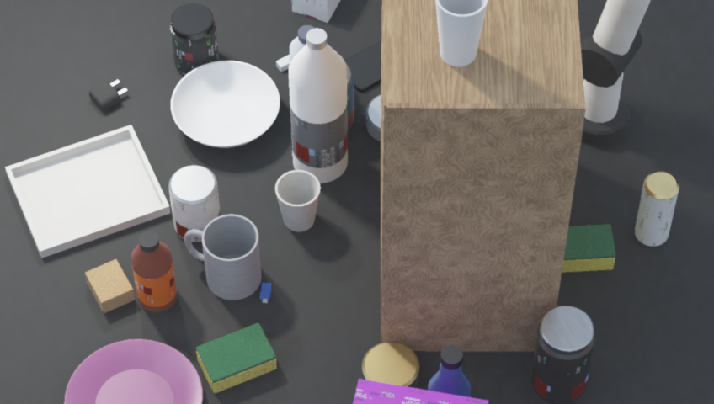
The jar seen at (562,354) and the can seen at (391,364) sit about 0.27 meters from each other.
Measured from the camera, the spot at pixel (233,71) is 3.25 meters away.
Judging by eye, the box seen at (109,286) is 3.01 meters from the camera.
As the crow flies, the sponge seen at (588,248) to the box seen at (109,286) is 0.74 meters.
Relative to the camera, the jar seen at (562,354) sits at a depth of 2.81 meters.
